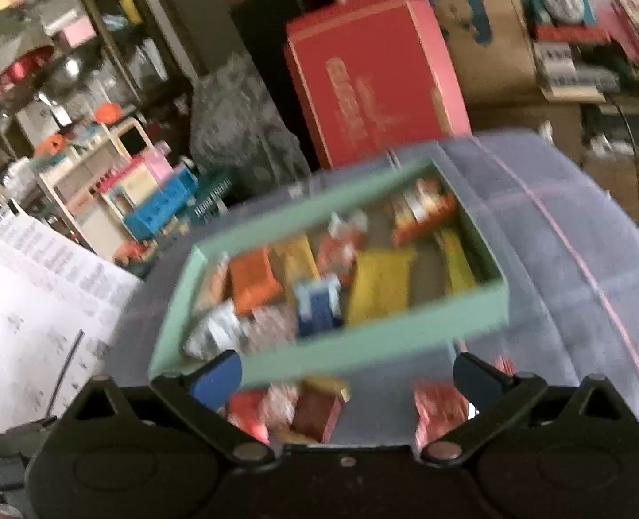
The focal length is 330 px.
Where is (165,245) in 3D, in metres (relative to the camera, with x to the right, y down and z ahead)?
(-0.454, -0.046, 0.895)

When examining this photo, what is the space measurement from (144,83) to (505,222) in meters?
1.443

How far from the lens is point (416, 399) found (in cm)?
23.1

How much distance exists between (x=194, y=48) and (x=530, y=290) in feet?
5.330

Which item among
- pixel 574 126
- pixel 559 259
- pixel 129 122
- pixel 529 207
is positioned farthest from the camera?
pixel 129 122

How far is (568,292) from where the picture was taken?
0.249 meters

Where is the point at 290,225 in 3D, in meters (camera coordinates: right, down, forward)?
(-0.043, -0.050, 0.479)

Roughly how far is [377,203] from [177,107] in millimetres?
1271

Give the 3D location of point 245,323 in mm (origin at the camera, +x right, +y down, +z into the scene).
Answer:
(-91, 77, 386)

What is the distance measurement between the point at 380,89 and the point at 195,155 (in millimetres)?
900

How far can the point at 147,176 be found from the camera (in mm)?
1001

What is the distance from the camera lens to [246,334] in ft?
1.207

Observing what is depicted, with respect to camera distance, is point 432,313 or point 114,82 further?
point 114,82

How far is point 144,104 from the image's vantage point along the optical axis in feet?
3.645

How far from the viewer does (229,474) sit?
4.7 centimetres

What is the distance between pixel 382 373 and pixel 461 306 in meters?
0.099

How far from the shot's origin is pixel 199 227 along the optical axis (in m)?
0.721

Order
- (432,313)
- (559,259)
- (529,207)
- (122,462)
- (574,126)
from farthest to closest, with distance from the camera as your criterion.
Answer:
(574,126) > (529,207) > (559,259) > (432,313) > (122,462)

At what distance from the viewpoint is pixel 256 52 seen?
81.4 cm

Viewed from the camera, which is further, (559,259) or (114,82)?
(114,82)

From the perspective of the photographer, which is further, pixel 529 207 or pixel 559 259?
pixel 529 207

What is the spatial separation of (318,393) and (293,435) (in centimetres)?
4.7

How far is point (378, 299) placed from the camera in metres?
0.319
